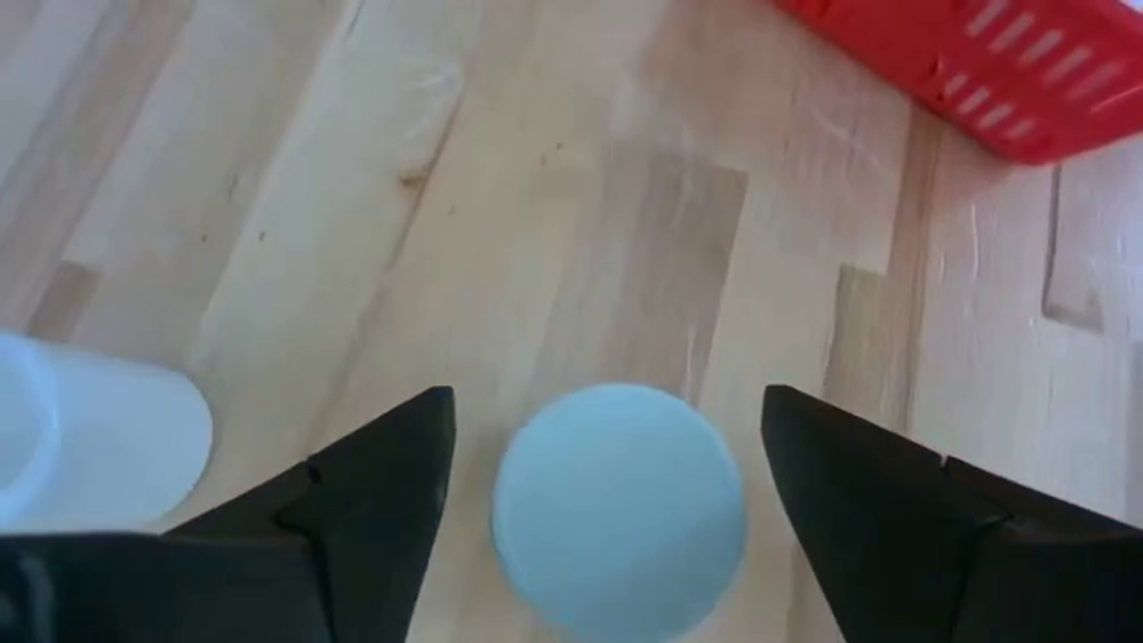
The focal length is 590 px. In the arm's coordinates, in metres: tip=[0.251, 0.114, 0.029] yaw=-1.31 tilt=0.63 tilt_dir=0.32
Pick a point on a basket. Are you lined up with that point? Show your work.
Basket: pixel (1022, 68)
Spot straight below the gripper: (615, 434)
Error right in the picture ~ 0.100 m
Error up in the picture ~ 0.087 m
Picture right, in the arm's axes = (cos(yaw), sin(yaw)) = (cos(-1.31), sin(-1.31)) = (0.258, -0.966)
Picture up, in the arm's axes = (-sin(yaw), cos(yaw)) = (0.966, 0.258)
Move = error right * picture right + error up * picture up = 0.100 * (0.258, -0.966) + 0.087 * (0.966, 0.258) = (0.110, -0.074) m
Goal = tip + move = (0.251, 0.114) + (0.110, -0.074) = (0.361, 0.040) m
Length of the move = sqrt(0.110**2 + (-0.074)**2) = 0.133 m
Lined up (within 0.02 m)? 0.133 >= 0.02, so no
